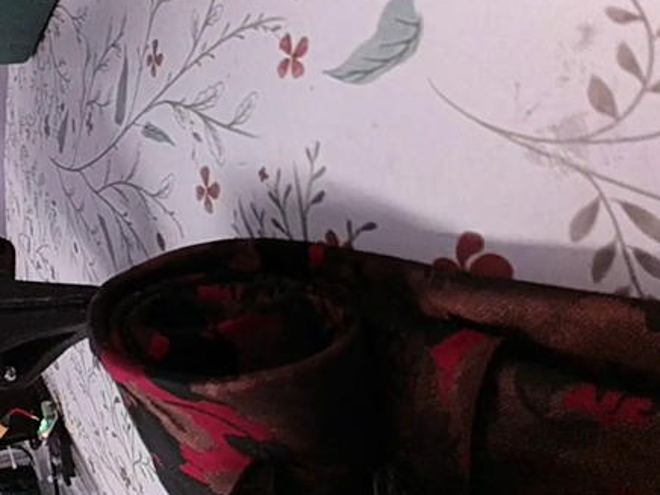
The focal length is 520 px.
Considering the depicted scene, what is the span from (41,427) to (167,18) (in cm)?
40.6

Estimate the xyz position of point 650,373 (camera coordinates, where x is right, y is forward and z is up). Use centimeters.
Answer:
(4.6, 6.3, -1.9)

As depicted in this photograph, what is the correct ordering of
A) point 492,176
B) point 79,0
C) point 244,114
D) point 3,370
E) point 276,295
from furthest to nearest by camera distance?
1. point 79,0
2. point 3,370
3. point 244,114
4. point 276,295
5. point 492,176

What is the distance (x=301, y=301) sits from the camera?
0.107 m

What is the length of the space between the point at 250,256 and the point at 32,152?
336 mm

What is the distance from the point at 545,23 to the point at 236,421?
84mm

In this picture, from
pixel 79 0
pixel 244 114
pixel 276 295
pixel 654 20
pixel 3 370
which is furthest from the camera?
pixel 79 0

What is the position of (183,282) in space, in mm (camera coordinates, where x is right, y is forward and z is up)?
(-34, 118, -8)

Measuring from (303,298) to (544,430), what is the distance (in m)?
0.055

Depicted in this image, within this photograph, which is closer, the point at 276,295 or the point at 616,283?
the point at 616,283

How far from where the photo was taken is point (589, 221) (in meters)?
0.073

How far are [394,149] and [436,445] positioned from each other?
0.056 meters

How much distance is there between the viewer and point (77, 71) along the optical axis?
0.251m

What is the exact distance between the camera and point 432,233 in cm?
9.6

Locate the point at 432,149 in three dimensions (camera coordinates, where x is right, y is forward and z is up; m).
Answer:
(0.019, 0.093, 0.018)

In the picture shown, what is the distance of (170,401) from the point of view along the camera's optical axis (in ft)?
0.288

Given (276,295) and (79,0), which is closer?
(276,295)

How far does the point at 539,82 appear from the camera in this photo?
7.6 centimetres

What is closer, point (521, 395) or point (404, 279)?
point (521, 395)

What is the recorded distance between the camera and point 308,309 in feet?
0.348

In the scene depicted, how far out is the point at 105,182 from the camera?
0.228m

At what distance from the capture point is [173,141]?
0.555 ft
